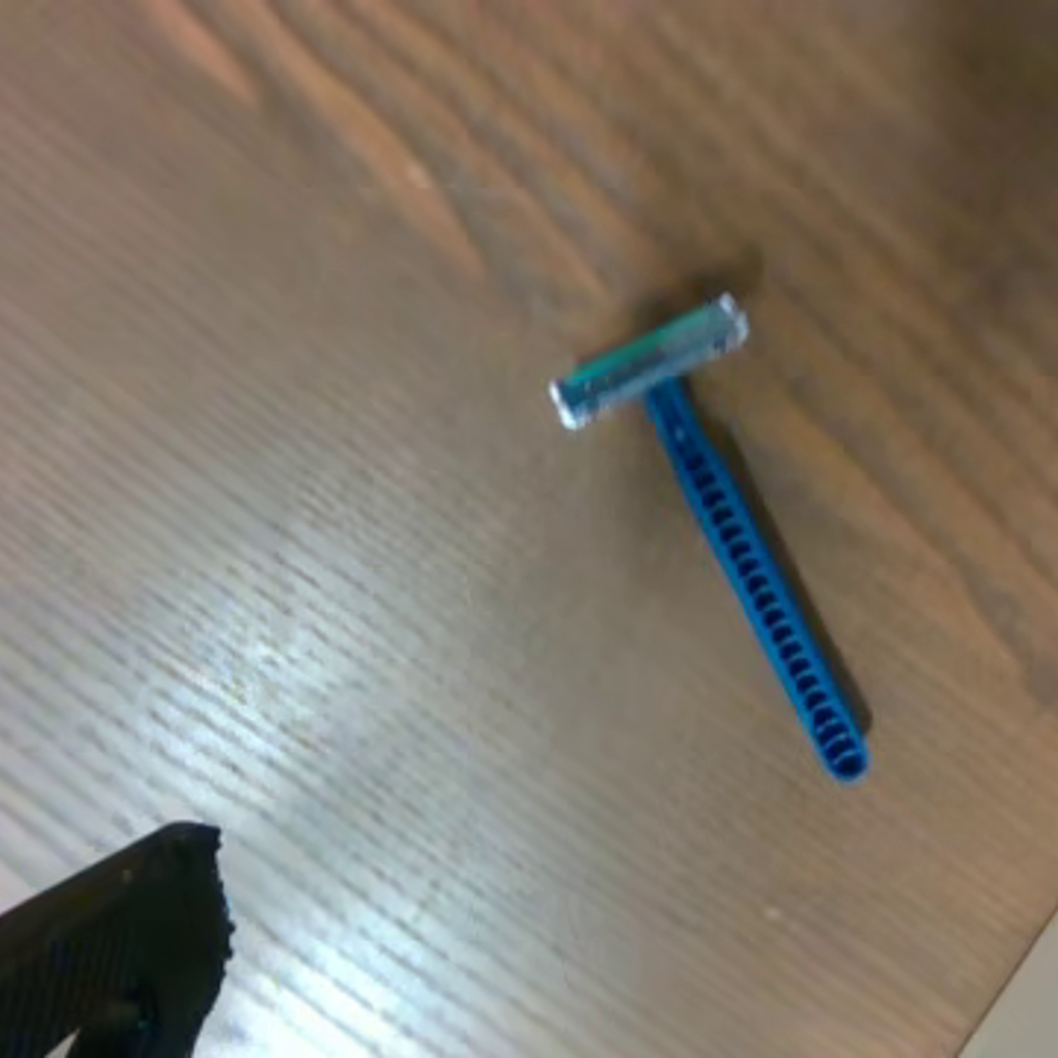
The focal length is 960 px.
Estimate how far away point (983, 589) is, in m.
0.236
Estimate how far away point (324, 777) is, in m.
0.228
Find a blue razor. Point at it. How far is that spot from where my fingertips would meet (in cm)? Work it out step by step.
Where the fingertips would meet: pixel (652, 868), depth ~ 9.5 cm
Blue razor: pixel (724, 542), depth ~ 22.1 cm
Ahead = object depth - fingertip depth = 22.1 - 9.5 = 12.6 cm
Right of the fingertips ~ 1.5 cm
Down from the fingertips ~ -3.1 cm
Distance = sqrt(ahead**2 + right**2 + down**2) = sqrt(12.6**2 + 1.5**2 + (-3.1)**2) = 13.1 cm
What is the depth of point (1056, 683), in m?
0.240
